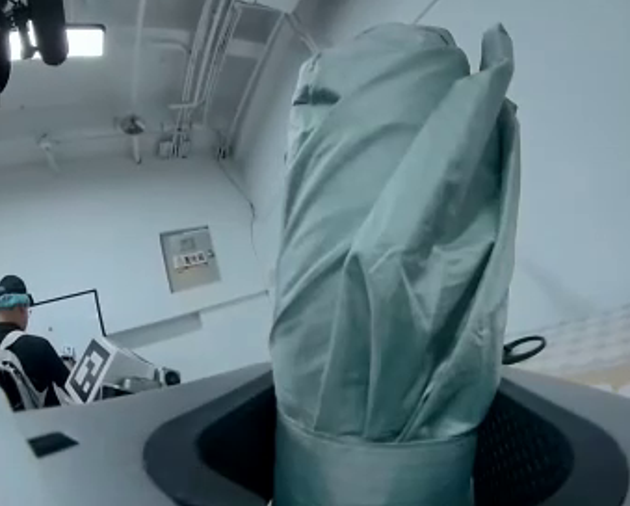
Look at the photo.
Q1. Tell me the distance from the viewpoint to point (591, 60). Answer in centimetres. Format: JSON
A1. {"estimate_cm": 46.3}

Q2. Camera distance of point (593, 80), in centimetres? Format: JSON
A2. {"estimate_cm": 48.0}

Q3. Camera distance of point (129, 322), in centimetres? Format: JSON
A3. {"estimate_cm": 217.0}

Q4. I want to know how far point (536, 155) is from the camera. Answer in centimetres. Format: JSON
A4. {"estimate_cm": 70.5}

